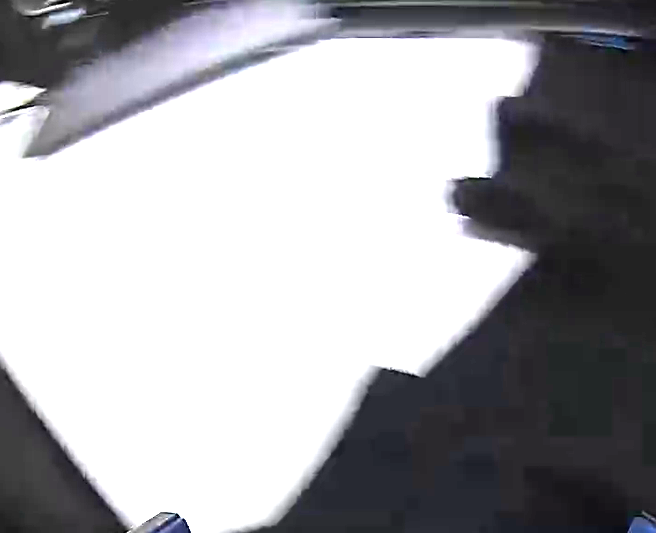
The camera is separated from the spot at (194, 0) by 61 centimeters.
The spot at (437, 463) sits 25 centimeters from the camera.
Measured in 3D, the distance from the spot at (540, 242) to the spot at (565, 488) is 11 centimeters.
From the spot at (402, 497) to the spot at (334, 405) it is 6 centimeters.
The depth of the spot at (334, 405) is 30 centimeters.
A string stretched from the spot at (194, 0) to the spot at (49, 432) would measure 41 centimeters.
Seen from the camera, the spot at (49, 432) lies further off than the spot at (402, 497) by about 14 centimeters.
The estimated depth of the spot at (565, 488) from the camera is 21 centimeters.
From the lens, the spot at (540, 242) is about 28 centimeters away.
